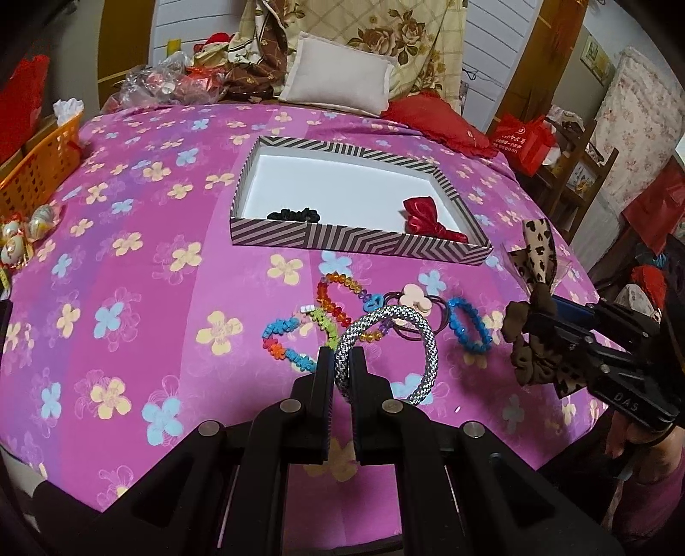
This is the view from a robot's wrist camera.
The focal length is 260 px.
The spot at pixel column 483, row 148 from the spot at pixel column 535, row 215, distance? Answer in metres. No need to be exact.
Close to 0.30 metres.

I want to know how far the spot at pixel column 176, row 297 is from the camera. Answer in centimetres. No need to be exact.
Looks like 21 centimetres.

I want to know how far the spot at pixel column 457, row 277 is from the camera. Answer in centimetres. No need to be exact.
The depth is 31 centimetres.

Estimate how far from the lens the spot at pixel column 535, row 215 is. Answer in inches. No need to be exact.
It's about 23 inches away.

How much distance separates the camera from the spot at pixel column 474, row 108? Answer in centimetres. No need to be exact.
102 centimetres from the camera.

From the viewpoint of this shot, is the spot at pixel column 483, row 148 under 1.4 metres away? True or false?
true

